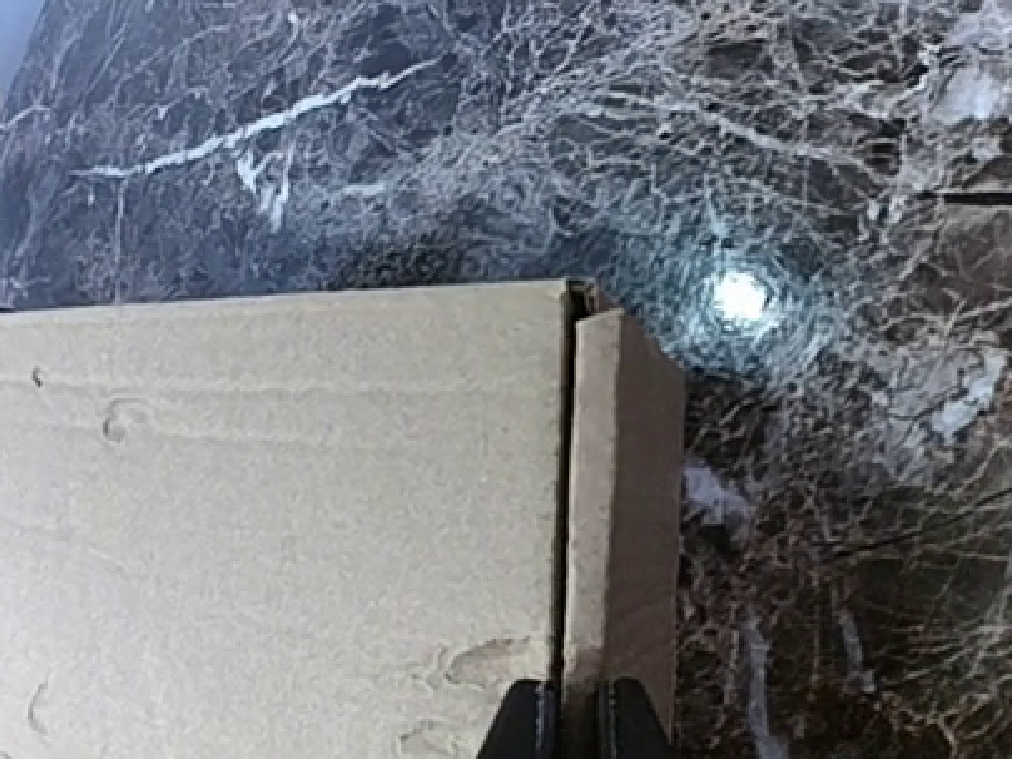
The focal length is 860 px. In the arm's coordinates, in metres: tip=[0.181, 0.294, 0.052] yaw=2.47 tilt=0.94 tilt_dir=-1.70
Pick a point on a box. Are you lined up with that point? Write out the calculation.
Box: at (234, 564)
Where the gripper would land if it went straight down: (743, 668)
Error right in the picture ≈ -0.054 m
Error up in the picture ≈ 0.016 m
Picture right, in the arm's axes = (cos(yaw), sin(yaw)) = (cos(2.47), sin(2.47)) = (-0.783, 0.622)
Picture up, in the arm's axes = (-sin(yaw), cos(yaw)) = (-0.622, -0.783)
Move = error right * picture right + error up * picture up = -0.054 * (-0.783, 0.622) + 0.016 * (-0.622, -0.783) = (0.032, -0.046) m
Target = tip + move = (0.181, 0.294) + (0.032, -0.046) = (0.213, 0.248) m
Distance to move = sqrt(0.032^2 + (-0.046)^2) = 0.056 m
Lined up (within 0.02 m)? 0.056 >= 0.02, so no
